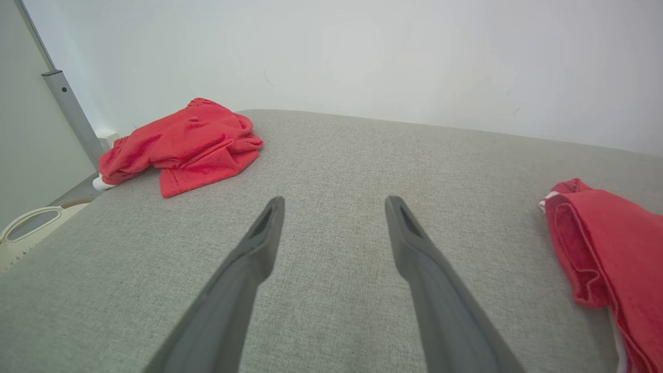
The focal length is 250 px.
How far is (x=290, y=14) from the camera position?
0.522 m

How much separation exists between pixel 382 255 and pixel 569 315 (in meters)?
0.136

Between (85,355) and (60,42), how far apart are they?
2.974 ft

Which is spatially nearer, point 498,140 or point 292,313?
point 292,313

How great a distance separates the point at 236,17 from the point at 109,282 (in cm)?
58.1

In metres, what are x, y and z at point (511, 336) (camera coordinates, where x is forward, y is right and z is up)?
(0.159, 0.118, -0.092)

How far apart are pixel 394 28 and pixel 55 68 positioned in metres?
0.862

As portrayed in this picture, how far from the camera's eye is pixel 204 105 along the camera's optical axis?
35.0 centimetres

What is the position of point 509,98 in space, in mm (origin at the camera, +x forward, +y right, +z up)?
(527, 382, 210)

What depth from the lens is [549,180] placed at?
28.5 cm

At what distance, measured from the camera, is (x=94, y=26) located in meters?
0.611

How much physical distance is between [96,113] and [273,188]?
0.871 m

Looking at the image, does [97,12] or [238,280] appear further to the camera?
[97,12]

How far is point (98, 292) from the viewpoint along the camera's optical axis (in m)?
0.183

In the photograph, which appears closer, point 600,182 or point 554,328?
point 554,328

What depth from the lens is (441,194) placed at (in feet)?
0.842

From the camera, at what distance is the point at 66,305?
0.576ft

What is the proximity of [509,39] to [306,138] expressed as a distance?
452 mm

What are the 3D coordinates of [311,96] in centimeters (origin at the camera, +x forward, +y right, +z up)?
(60.8, -4.9, 24.1)

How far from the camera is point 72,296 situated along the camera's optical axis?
0.595 ft

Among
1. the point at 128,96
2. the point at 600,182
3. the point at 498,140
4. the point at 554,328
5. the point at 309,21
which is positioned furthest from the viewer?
the point at 128,96

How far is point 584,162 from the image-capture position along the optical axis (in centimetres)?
32.6

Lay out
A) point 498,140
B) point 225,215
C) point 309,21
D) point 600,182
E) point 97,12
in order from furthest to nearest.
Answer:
point 97,12
point 309,21
point 498,140
point 600,182
point 225,215
